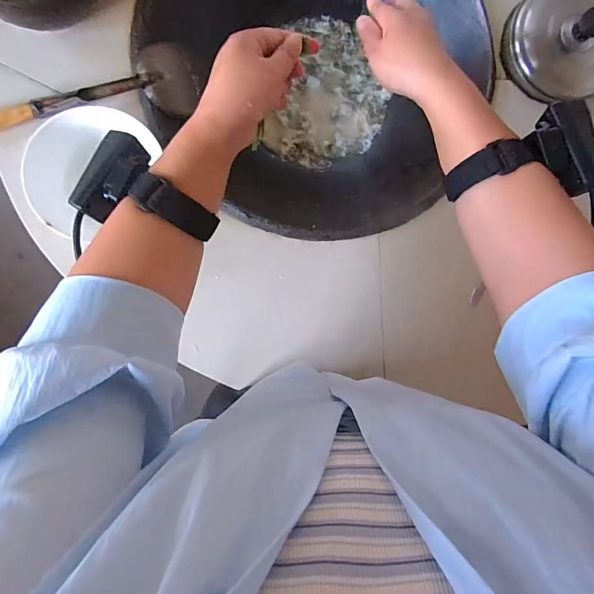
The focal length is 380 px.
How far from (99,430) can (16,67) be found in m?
0.533

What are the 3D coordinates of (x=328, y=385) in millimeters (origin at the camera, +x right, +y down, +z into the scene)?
(29, 77, 344)

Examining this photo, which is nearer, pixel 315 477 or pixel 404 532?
pixel 404 532

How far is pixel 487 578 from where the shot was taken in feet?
0.551

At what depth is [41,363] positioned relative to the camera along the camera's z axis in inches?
8.48

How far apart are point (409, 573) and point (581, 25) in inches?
26.10

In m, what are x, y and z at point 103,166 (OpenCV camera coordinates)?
(-0.144, -0.099, 0.280)

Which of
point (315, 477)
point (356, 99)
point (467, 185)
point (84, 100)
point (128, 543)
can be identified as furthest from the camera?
point (356, 99)

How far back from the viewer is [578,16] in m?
0.477

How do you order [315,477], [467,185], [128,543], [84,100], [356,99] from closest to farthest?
[128,543] → [315,477] → [467,185] → [84,100] → [356,99]

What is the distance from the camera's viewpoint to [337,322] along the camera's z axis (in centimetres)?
56.0

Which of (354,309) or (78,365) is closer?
(78,365)

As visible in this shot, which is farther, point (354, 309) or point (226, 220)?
point (354, 309)

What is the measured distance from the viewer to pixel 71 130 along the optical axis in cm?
43.2

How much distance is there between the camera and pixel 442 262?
0.508m

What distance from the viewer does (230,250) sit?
1.699ft

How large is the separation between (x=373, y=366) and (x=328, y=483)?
0.366 metres

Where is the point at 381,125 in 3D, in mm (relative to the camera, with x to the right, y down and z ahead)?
(148, -299, 621)

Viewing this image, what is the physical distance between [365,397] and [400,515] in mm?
116

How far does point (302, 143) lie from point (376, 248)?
0.231m

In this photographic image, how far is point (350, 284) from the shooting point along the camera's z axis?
552mm

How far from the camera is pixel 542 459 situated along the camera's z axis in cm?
21.9

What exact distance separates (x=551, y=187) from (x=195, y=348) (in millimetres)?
445
